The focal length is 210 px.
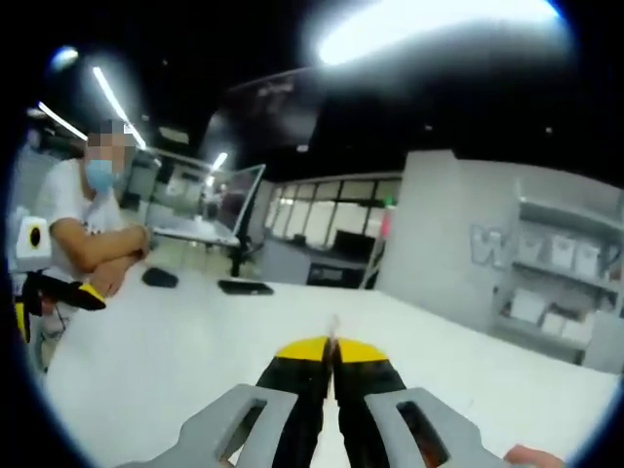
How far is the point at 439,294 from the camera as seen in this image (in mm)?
2864

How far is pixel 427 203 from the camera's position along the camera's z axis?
10.771 feet

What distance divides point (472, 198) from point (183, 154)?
590.0 cm

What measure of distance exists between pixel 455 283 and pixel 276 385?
340.3 centimetres

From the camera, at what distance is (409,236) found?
11.232 ft

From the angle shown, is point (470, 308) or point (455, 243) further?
point (455, 243)

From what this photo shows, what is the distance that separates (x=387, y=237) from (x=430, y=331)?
3192mm

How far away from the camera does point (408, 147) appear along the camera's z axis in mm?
3460

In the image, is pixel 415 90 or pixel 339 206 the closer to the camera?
pixel 415 90

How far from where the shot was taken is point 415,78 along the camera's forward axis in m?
1.823

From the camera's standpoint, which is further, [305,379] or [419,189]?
[419,189]

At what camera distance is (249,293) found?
567 mm

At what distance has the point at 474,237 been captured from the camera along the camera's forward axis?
2626 mm

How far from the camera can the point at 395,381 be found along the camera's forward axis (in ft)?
0.207

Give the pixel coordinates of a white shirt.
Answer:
(68, 194)

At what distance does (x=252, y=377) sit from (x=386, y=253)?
361.6 cm

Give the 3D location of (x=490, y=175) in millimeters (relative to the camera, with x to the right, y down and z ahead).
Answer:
(2729, -1077, 2475)

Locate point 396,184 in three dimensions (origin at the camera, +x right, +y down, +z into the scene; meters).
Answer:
(1.483, -1.180, 4.040)
